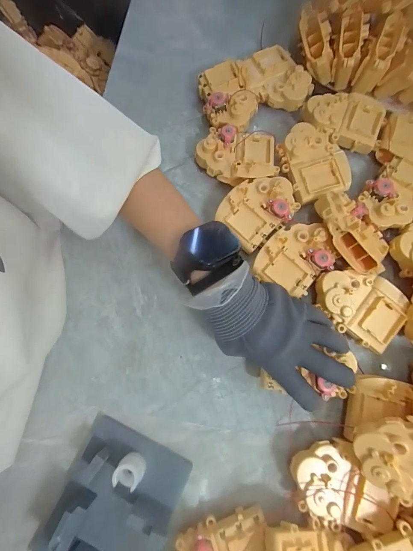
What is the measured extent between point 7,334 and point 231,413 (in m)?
0.228

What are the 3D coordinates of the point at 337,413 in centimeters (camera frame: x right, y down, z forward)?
(14.3, 15.1, 30.4)

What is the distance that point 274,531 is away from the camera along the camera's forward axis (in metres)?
0.239

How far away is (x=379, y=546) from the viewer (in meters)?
0.232

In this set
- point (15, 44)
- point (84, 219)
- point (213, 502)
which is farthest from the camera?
point (213, 502)

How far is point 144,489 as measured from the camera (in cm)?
27.8

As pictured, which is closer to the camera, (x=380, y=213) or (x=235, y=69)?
(x=380, y=213)

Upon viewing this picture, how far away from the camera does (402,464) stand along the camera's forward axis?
0.778ft

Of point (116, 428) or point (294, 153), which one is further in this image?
point (294, 153)

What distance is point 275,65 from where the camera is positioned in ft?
1.246

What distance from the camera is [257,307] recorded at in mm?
247

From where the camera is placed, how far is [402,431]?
235mm

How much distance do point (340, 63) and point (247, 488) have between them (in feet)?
1.676

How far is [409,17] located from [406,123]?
0.124m

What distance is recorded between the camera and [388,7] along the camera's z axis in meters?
0.334

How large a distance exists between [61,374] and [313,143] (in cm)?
40.7

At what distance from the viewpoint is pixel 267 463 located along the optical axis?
0.961ft

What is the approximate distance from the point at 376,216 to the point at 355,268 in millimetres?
74

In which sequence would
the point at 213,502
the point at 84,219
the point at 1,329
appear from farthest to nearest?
1. the point at 213,502
2. the point at 84,219
3. the point at 1,329

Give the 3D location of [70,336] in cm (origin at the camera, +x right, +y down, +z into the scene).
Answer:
(-15.9, 7.2, 32.6)

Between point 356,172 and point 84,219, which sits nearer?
point 84,219

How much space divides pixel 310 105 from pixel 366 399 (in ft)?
1.168

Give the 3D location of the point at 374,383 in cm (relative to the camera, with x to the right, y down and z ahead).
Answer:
(17.1, 11.0, 28.3)
